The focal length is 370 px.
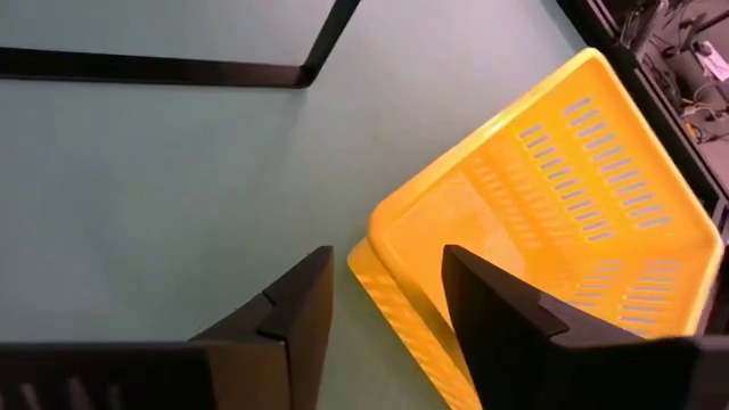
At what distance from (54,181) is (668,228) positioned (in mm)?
246

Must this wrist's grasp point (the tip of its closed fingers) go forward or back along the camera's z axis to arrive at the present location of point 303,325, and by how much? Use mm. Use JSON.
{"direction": "back", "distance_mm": 41}

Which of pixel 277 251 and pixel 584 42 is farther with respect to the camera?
pixel 584 42

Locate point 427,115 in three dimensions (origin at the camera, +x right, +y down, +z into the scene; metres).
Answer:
(0.034, -0.044, 0.191)

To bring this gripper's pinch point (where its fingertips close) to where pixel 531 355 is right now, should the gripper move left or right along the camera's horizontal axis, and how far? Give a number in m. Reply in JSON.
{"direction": "right", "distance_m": 0.018}

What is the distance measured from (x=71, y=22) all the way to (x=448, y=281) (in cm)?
16.0

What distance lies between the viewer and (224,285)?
0.424 feet

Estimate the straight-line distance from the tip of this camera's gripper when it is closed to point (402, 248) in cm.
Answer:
5.4

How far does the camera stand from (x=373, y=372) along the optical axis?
14.2 centimetres

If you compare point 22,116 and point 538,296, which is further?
point 22,116

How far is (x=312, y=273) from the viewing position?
83 mm

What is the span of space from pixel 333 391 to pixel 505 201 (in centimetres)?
12.5

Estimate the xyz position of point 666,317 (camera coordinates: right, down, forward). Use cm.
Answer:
(11.9, 4.6, 14.2)

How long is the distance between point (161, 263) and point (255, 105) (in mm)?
72

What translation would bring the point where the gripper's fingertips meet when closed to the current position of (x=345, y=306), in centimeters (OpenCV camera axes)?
(-1.7, 2.3, 3.6)

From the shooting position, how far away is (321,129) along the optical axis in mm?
164

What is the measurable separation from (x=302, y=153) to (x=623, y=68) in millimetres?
260

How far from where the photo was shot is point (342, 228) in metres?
0.15

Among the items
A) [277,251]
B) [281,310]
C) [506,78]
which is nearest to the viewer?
[281,310]

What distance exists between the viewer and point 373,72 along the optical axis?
18.5 cm

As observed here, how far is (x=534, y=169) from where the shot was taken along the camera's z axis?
0.601 feet

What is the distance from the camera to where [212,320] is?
0.408 feet

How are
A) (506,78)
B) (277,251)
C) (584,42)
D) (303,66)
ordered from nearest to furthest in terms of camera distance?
1. (277,251)
2. (303,66)
3. (506,78)
4. (584,42)

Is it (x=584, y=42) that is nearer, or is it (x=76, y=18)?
(x=76, y=18)

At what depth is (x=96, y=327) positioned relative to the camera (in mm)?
111

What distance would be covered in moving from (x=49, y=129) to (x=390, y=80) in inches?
5.54

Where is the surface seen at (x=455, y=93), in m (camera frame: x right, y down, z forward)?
(0.051, -0.059, 0.204)
